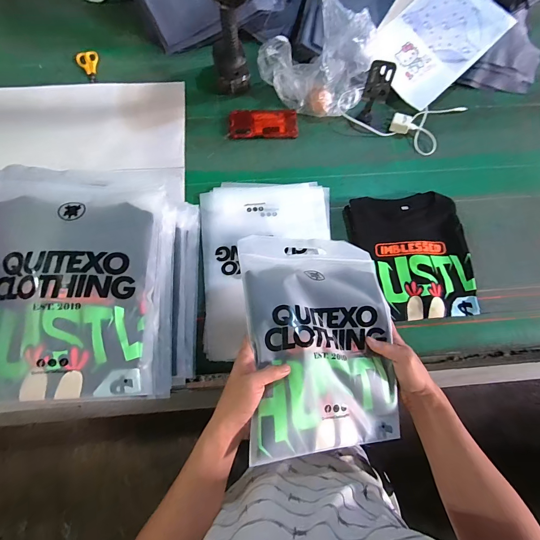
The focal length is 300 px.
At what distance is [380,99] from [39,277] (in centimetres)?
79.1

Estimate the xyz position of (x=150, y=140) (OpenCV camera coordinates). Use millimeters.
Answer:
(-292, -315, 737)

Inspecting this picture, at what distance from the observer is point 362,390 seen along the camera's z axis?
1.462ft

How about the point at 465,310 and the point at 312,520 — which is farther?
the point at 465,310

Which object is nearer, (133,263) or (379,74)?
(133,263)

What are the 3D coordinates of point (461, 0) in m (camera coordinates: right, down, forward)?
(0.493, -0.695, 0.779)

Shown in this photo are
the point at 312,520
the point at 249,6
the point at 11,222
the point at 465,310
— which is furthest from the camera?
the point at 249,6

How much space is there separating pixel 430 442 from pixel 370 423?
0.281 ft

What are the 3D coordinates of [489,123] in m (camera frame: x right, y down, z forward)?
(0.594, -0.397, 0.820)

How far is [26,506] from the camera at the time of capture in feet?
4.461

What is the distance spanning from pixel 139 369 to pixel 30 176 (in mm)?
346

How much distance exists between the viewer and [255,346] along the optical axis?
42.8cm

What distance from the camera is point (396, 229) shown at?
2.169ft

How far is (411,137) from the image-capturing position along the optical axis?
0.763 meters

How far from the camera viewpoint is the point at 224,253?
649 millimetres

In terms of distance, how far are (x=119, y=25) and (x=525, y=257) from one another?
126.3 cm

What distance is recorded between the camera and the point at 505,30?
0.765 metres

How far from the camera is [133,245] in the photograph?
438mm

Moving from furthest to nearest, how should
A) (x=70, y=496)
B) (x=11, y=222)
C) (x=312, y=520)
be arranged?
1. (x=70, y=496)
2. (x=11, y=222)
3. (x=312, y=520)

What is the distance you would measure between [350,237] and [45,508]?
178.4cm

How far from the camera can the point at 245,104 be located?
782mm

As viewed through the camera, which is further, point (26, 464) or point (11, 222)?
point (26, 464)

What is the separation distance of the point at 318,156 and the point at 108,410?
695 mm
